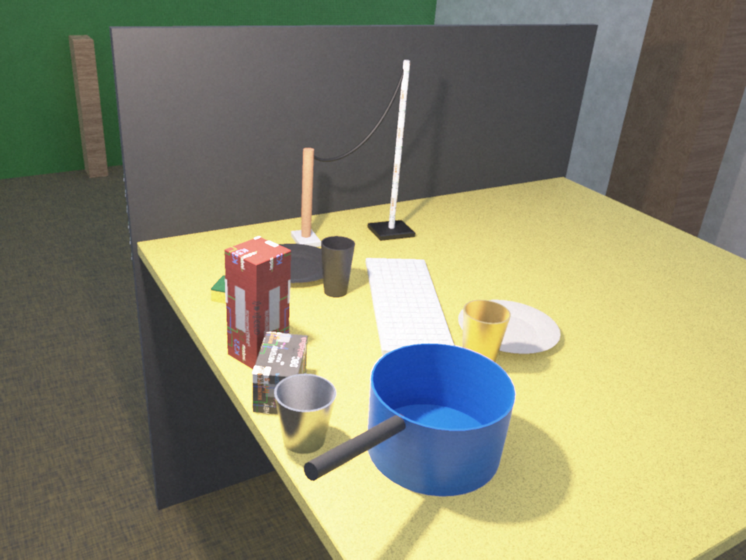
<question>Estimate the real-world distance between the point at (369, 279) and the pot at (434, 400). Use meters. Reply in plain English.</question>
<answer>Straight-line distance, the point at (369, 279) to the pot at (434, 400): 0.41 m.</answer>
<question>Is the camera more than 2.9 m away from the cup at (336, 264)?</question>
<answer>no</answer>
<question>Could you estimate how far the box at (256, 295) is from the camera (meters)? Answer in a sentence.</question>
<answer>In this image, the depth of the box at (256, 295) is roughly 1.07 m.</answer>
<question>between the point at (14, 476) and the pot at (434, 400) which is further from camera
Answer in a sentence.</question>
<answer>In this photo, of the point at (14, 476) and the pot at (434, 400), the more distant one is the point at (14, 476).</answer>
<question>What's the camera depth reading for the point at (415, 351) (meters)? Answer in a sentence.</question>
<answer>The distance between the camera and the point at (415, 351) comes out to 1.04 m.</answer>
